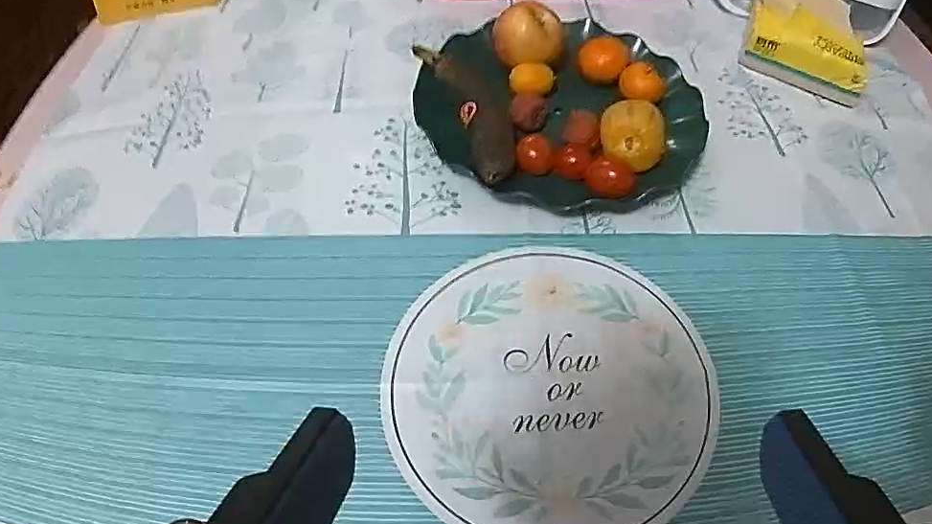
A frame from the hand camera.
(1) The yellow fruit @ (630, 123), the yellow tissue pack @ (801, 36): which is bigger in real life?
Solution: the yellow tissue pack
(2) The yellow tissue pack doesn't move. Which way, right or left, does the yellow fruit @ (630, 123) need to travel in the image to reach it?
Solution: right
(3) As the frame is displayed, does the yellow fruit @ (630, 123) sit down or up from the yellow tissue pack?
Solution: down
